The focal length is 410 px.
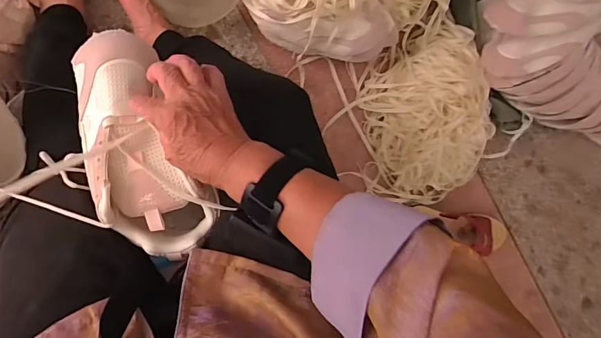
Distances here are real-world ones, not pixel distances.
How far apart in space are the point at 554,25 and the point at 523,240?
1.551ft

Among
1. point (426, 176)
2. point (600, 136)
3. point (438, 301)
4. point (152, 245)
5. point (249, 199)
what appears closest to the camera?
point (438, 301)

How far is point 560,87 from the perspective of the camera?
2.743 ft

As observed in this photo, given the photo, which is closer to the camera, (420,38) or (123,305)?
(123,305)

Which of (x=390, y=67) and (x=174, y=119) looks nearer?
(x=174, y=119)

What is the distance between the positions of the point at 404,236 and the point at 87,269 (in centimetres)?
28.7

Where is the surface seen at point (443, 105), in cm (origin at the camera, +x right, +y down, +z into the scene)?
(26.5, -12.0, 80.3)

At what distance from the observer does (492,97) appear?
93.7 cm

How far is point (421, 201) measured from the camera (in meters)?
0.871

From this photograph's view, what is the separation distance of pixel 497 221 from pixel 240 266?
0.731 meters

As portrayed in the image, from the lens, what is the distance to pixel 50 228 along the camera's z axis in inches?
14.69

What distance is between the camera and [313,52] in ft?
2.460

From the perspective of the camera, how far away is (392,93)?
817mm

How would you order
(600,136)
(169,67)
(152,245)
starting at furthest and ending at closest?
(600,136), (152,245), (169,67)

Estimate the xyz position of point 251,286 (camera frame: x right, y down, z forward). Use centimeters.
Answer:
(-4.5, 10.4, 35.6)

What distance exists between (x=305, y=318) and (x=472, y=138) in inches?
24.11

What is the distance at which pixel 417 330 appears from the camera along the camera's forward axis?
0.820 feet

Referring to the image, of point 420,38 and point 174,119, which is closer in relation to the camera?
point 174,119

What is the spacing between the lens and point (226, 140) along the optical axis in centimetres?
35.0

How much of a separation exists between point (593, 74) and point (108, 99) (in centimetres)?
85.2

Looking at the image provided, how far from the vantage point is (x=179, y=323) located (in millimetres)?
310

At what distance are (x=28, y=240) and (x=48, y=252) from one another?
0.026 meters

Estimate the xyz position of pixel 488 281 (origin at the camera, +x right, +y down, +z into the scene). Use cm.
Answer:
(11.7, 7.1, 27.2)
